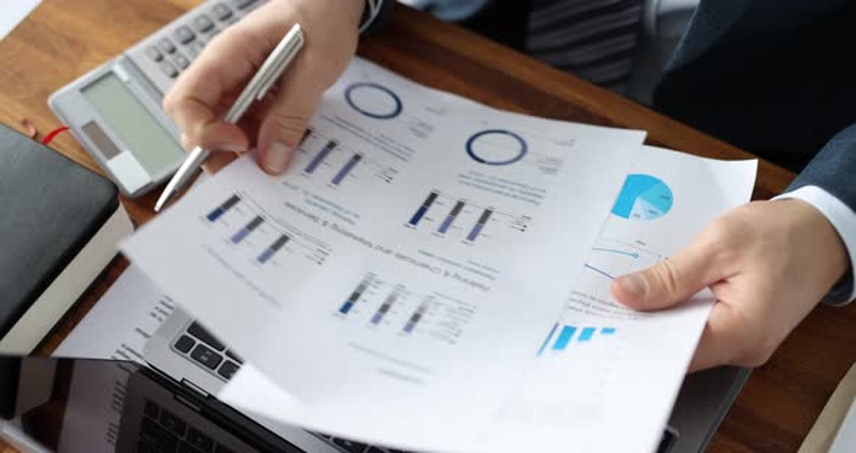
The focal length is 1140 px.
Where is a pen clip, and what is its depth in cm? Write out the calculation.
Location: (282, 60)
Endpoints: (257, 99), (299, 25)
Span in pixels = √((299 - 257)² + (99 - 25)²) = 85 px
Actual span ≈ 4.9 cm
Depth = focal length · actual span / span in pixels = 1140 · 4.9 / 85 = 65.7 cm
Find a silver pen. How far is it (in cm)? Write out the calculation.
Location: (240, 106)
Endpoints: (155, 211), (302, 31)
Span in pixels = √((302 - 155)² + (211 - 31)²) = 232 px
Actual span ≈ 13.1 cm
Depth = focal length · actual span / span in pixels = 1140 · 13.1 / 232 = 64.4 cm
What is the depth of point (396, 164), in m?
0.665
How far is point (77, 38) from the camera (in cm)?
77.0
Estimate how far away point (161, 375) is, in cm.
63.0
